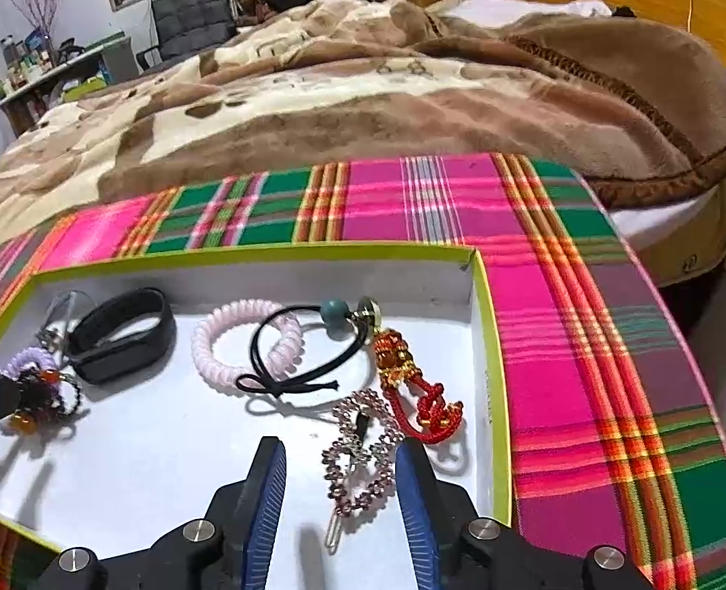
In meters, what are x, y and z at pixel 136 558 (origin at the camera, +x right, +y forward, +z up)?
(-0.046, 0.064, -0.053)

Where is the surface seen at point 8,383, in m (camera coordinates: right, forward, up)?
(-0.158, 0.135, -0.034)

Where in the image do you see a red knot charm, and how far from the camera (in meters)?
(423, 399), 0.152 meters

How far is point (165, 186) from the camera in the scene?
0.50 m

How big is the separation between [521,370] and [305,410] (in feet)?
0.31

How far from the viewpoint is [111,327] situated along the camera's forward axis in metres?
0.21

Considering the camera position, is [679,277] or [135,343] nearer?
[135,343]

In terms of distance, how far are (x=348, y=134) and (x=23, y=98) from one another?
7.861ft

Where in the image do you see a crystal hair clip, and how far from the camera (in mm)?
(361, 461), 145 mm

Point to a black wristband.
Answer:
(122,334)

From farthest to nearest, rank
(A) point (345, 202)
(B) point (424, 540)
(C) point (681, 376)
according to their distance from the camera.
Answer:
(A) point (345, 202) > (C) point (681, 376) > (B) point (424, 540)

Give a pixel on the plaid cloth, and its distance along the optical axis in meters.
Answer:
[580, 297], 0.199 meters

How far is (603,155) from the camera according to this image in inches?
18.24

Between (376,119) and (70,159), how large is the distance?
581 mm

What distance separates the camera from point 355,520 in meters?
0.13

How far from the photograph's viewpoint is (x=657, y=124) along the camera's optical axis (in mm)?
484

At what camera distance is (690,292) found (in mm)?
622

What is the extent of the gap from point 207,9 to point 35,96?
3.613ft

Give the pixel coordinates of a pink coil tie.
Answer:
[245, 344]

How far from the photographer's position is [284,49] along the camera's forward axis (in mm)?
1001

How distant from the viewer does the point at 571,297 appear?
19.9cm

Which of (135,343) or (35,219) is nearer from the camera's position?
(135,343)
